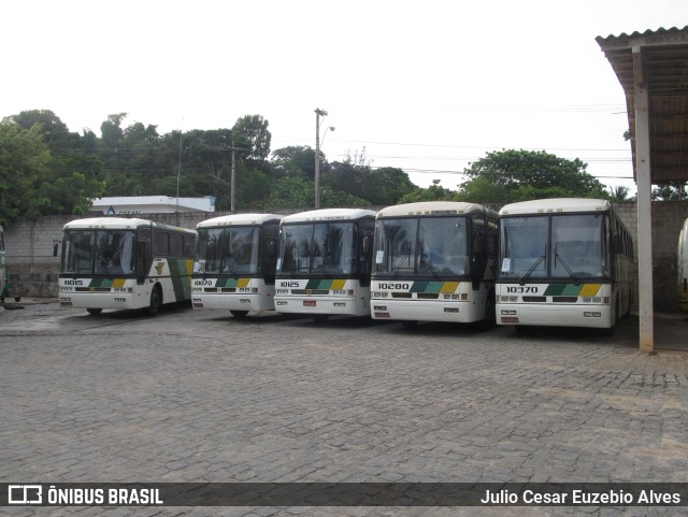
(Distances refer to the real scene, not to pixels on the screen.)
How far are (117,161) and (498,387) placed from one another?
7520 centimetres

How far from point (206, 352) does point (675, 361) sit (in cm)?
784

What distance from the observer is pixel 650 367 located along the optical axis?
32.4 ft

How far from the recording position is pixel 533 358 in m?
10.6

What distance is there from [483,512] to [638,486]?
126cm

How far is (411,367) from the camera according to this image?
9.70 metres

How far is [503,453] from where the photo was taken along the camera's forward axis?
17.6 ft

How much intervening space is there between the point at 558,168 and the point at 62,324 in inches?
1985

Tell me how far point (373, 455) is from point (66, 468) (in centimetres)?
242

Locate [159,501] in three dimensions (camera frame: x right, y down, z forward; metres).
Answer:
(-1.24, 1.63, 4.36)

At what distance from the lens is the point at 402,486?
15.2 feet

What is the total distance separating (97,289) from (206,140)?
53.9 meters

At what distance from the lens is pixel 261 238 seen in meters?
17.0

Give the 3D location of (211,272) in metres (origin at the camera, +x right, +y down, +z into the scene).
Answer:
(-3.48, 0.37, 17.00)

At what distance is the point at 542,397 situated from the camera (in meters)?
7.55

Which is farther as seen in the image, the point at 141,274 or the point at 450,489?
the point at 141,274

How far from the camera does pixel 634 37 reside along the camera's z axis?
34.3ft

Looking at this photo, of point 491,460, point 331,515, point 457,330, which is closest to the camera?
point 331,515

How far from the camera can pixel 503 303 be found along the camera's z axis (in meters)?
13.0

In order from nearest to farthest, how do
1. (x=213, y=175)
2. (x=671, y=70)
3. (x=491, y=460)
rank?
(x=491, y=460) → (x=671, y=70) → (x=213, y=175)

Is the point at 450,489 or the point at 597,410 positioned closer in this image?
the point at 450,489

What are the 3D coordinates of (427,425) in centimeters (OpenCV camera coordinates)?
(81, 161, 628)

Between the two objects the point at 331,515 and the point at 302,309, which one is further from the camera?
the point at 302,309
